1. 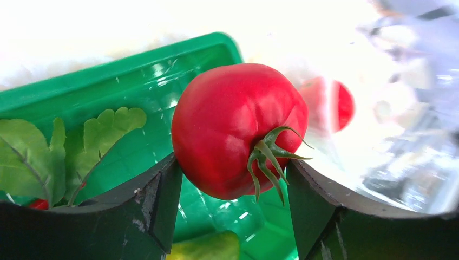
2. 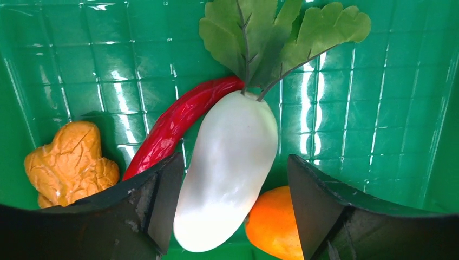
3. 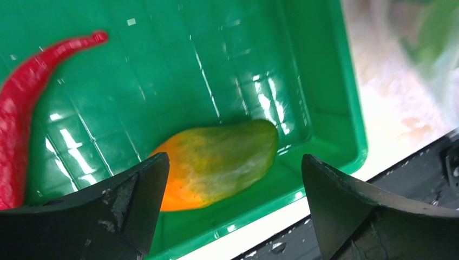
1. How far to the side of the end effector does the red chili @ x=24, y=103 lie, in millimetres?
147 to the left
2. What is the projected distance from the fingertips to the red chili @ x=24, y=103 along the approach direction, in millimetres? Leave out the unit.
38
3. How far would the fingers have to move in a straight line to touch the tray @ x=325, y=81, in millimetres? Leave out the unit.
113
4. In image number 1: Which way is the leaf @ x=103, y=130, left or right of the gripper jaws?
left
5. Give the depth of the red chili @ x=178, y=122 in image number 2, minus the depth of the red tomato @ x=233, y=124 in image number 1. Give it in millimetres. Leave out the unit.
53
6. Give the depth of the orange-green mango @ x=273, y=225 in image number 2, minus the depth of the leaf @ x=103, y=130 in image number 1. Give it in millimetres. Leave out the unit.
-32
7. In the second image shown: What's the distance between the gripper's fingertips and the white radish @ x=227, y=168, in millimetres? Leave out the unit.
8
